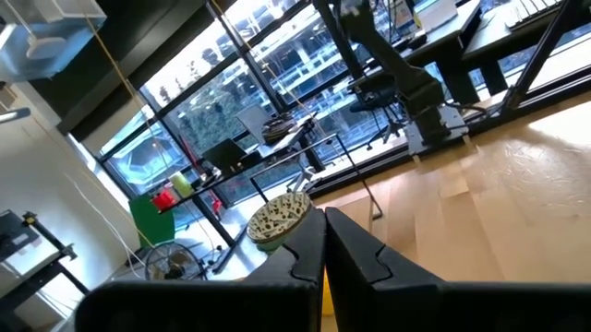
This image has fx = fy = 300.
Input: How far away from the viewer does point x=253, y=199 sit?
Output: 143.8 inches
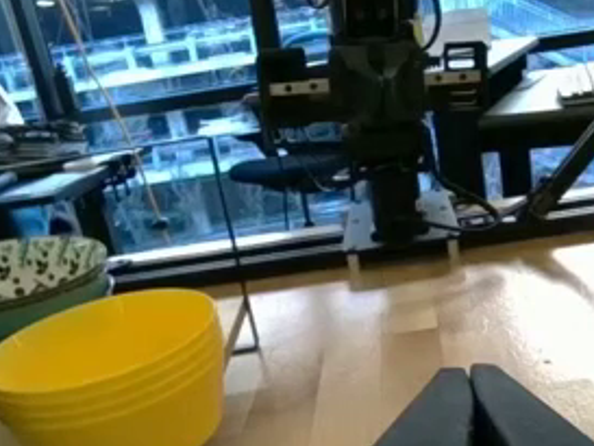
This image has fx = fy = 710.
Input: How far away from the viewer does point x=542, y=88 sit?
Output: 49.6 inches
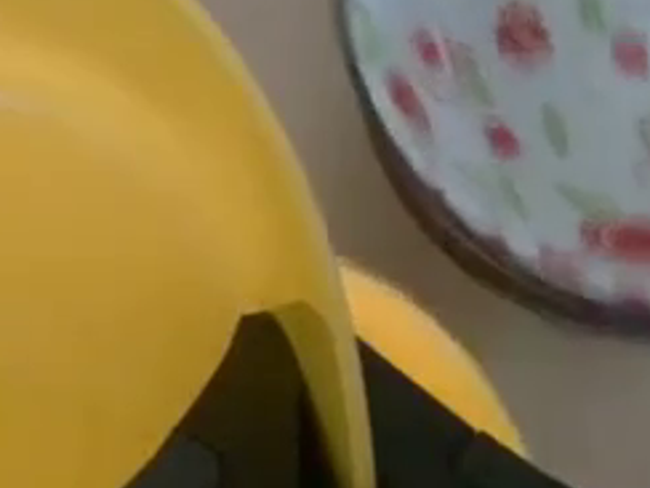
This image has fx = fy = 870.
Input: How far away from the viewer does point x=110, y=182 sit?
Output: 4.8 inches
